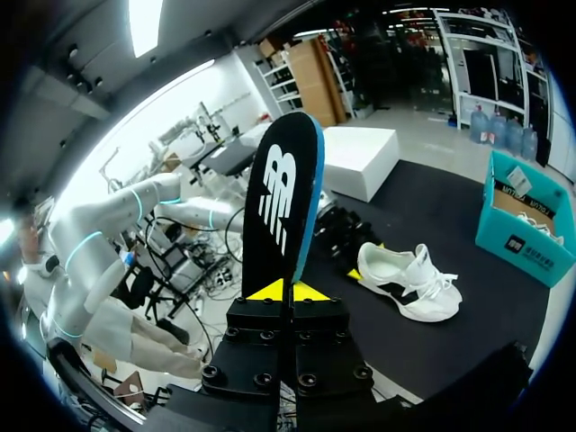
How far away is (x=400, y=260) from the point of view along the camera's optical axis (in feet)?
1.245

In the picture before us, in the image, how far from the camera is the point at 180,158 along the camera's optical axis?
3704 millimetres

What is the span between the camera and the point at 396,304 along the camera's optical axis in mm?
369

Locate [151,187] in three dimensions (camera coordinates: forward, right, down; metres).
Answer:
(0.458, -0.412, -0.074)

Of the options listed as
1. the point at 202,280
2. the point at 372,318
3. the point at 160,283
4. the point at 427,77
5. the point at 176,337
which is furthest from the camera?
the point at 427,77

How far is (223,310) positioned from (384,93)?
5122mm

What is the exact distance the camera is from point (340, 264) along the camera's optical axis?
0.464 meters

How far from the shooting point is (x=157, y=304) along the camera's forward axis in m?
1.827

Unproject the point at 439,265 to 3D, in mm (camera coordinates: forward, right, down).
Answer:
(371, 393, 141)

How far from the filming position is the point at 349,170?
58.7 centimetres

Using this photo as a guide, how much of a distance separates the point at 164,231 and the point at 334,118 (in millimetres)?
3367

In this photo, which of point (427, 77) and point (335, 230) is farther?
point (427, 77)

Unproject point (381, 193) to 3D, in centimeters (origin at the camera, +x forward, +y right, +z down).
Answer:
(64.1, 33.4, -7.1)

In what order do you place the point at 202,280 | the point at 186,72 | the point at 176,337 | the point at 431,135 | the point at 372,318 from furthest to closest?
1. the point at 186,72
2. the point at 431,135
3. the point at 202,280
4. the point at 176,337
5. the point at 372,318

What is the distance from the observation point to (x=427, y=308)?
0.288 metres

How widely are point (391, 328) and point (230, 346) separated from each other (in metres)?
0.433

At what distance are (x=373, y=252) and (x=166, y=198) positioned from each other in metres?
0.614

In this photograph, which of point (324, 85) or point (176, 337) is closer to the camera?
point (176, 337)

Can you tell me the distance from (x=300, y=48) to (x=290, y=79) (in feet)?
4.188

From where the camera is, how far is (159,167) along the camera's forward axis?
1261 mm

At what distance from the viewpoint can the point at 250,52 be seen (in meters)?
3.717

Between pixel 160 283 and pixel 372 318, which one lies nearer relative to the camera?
pixel 372 318

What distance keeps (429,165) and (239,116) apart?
14.521 feet
